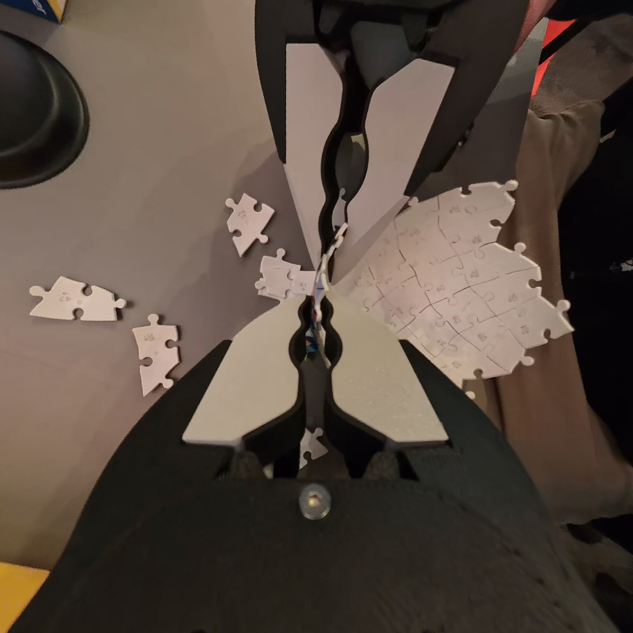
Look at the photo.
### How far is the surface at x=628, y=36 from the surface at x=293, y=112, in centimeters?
244.9

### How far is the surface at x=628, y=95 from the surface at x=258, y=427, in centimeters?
48.5

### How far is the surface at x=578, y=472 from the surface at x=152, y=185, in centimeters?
41.4

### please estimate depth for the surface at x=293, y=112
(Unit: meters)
0.112

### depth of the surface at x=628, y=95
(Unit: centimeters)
28.2

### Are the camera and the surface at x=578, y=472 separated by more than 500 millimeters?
No

